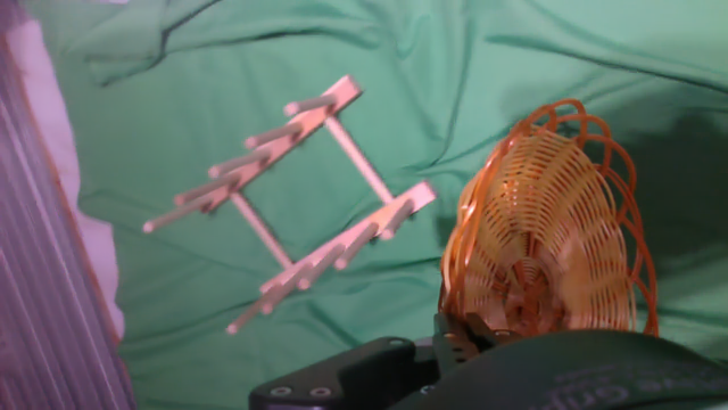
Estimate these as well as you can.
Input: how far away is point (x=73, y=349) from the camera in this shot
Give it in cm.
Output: Approx. 65.8 cm
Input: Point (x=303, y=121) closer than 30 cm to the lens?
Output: No
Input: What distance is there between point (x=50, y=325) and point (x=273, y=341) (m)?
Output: Approx. 0.314 m
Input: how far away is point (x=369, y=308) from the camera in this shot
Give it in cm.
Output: Approx. 51.9 cm
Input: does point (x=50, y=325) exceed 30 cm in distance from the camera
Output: Yes
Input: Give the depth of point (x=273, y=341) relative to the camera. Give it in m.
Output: Approx. 0.564 m
